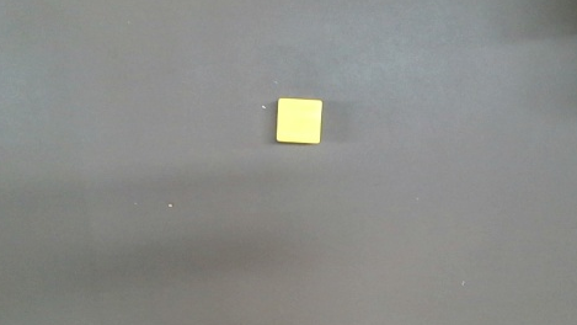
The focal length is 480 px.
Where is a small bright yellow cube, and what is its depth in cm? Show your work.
Location: (298, 126)
Opposite edges: (299, 99), (299, 143)
Span in the image = 143 - 99 = 44 px
Actual span ≈ 5.0 cm
Depth = focal length × actual span / span in the image = 480 × 5.0 / 44 = 54.5 cm
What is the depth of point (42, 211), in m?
0.611
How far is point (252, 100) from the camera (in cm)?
58.5
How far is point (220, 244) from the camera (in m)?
0.615
